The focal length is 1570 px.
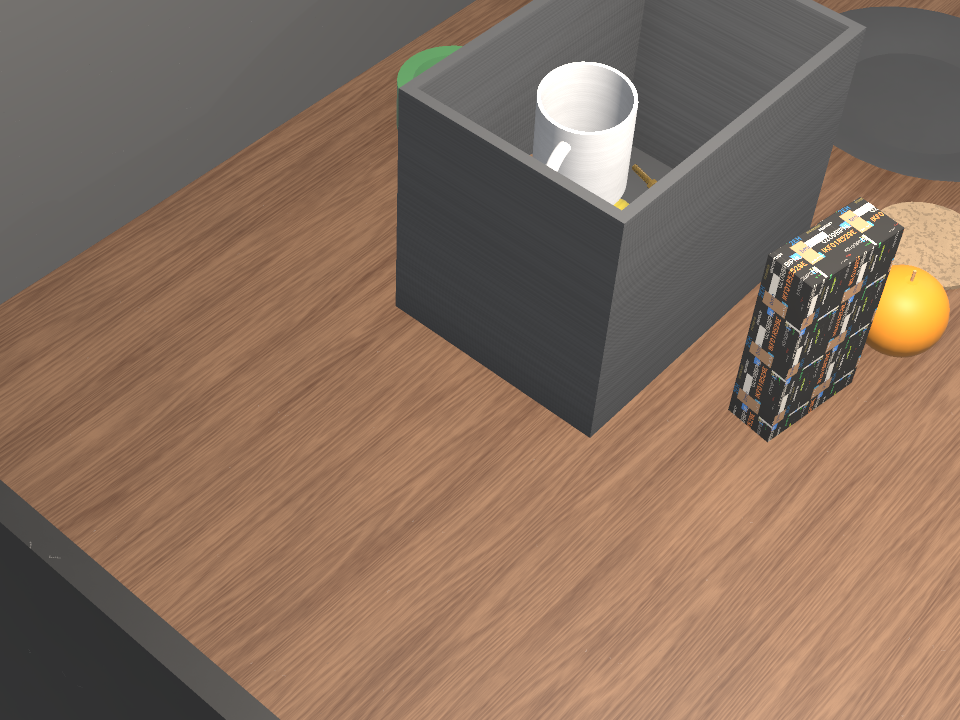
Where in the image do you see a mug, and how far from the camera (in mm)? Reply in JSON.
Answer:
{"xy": [587, 110], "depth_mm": 1192}

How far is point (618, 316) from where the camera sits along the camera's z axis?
3.608ft

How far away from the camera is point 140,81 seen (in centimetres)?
150.4

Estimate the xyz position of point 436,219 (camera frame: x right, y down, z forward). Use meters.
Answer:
(-0.032, -0.104, 1.162)

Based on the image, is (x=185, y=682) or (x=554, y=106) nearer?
(x=185, y=682)

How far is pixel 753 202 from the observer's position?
3.909 feet

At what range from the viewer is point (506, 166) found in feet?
3.516

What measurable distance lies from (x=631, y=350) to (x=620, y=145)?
15.0cm

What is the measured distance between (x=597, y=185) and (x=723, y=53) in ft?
0.667

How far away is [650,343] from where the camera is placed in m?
1.179

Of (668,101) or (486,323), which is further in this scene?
(668,101)

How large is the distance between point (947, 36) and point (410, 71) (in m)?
0.538

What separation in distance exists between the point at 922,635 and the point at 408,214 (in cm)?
47.7

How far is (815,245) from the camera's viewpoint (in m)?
1.094

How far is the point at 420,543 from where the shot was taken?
111.2cm

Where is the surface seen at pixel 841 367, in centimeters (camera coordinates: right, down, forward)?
(27.5, 0.6, 119.9)

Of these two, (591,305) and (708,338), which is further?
(708,338)

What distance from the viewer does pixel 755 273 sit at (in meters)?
1.285
